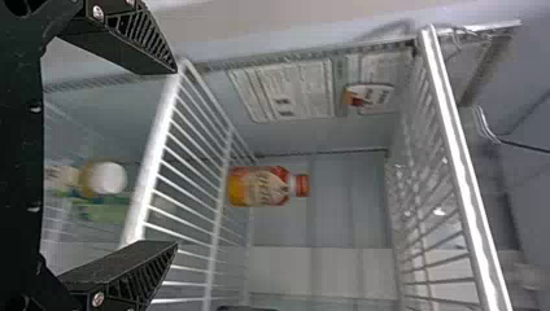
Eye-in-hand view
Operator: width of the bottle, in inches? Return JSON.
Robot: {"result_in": 2.4}
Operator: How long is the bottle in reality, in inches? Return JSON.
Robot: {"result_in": 5.1}
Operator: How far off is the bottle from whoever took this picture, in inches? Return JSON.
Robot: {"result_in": 17.2}
